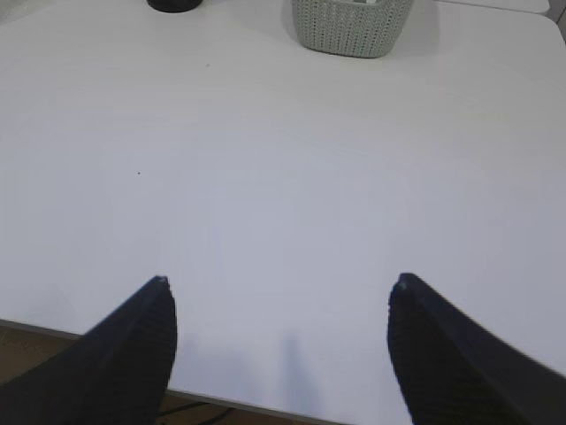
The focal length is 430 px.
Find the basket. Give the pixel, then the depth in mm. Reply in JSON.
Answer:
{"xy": [351, 25], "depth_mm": 506}

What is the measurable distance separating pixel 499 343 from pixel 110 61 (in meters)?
0.541

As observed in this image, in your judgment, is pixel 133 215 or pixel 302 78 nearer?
pixel 133 215

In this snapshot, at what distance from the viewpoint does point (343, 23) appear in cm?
50.7

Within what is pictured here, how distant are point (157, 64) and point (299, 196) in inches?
10.11

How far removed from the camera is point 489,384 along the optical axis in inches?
2.72

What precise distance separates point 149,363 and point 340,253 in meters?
0.289

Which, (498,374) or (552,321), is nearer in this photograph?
(498,374)

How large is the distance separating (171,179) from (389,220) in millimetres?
210

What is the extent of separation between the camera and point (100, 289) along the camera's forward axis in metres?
0.346

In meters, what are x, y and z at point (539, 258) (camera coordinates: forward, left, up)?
(0.378, -0.220, -0.055)

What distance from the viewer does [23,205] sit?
39.3 cm

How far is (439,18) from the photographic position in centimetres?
61.3

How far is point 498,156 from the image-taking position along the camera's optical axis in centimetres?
45.2

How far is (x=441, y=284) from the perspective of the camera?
0.360m

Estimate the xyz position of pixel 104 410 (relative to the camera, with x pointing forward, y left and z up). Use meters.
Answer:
(0.074, 0.030, -0.036)

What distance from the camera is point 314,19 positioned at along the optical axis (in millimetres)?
514

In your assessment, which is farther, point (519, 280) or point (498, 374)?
point (519, 280)
